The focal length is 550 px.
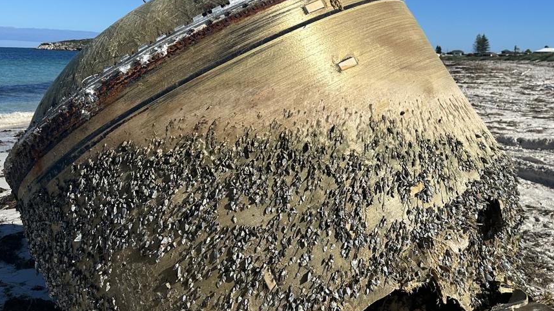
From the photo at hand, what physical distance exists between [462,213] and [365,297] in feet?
2.40

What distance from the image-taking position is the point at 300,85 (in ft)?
8.41

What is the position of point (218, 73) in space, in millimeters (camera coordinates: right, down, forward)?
(-267, -375, 2541)

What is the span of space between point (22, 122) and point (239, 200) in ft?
61.2

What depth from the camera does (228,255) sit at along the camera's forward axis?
2349 millimetres

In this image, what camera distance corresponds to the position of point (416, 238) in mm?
2562

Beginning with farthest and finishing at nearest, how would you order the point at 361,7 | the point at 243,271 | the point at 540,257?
the point at 540,257, the point at 361,7, the point at 243,271

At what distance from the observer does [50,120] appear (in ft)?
8.81

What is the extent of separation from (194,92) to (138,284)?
2.94ft

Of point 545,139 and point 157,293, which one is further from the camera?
point 545,139

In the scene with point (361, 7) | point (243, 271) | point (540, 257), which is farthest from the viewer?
point (540, 257)

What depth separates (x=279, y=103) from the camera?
2526 millimetres

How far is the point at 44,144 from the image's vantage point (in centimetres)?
274

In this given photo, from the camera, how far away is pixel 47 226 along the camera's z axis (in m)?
2.74

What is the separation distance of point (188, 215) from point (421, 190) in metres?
1.11

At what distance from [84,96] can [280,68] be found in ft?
3.02

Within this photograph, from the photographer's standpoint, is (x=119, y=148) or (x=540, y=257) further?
(x=540, y=257)

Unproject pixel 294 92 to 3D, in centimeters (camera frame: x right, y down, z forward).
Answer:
(8, -29, 255)

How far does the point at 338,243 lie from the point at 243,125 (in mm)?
676

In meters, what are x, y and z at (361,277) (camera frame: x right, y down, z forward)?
(0.38, 0.54, 2.41)

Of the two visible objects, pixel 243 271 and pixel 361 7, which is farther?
pixel 361 7

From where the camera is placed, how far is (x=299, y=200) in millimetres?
2409

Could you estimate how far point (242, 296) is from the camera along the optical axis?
2312 millimetres
